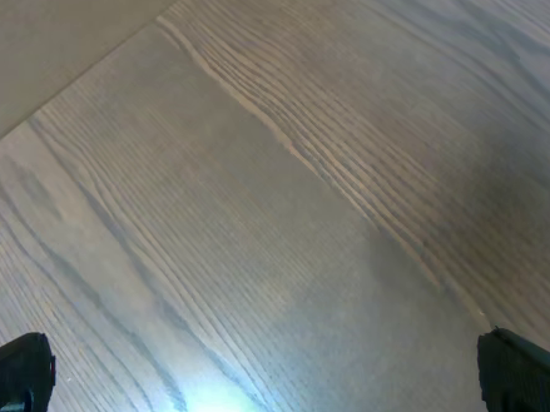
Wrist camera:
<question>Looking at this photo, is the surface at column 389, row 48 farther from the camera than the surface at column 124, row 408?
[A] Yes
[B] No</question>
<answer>[A] Yes</answer>
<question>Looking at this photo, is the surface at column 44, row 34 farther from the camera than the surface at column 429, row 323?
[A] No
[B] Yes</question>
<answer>[B] Yes</answer>
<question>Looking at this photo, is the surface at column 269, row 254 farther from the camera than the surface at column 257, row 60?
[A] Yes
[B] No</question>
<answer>[B] No</answer>
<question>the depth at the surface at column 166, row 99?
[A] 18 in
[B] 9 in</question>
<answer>[A] 18 in</answer>
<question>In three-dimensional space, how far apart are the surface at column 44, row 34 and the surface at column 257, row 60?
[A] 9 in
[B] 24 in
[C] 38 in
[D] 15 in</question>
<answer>[A] 9 in</answer>
